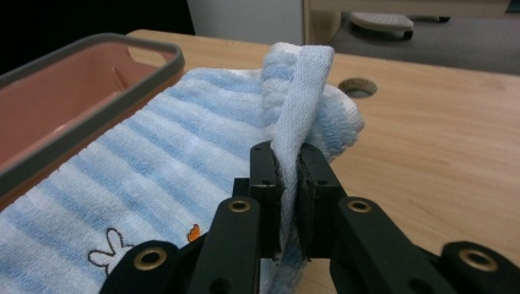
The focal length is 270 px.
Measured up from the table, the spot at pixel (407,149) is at 0 cm.
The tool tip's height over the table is 12 cm.
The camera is 21 cm above the table.
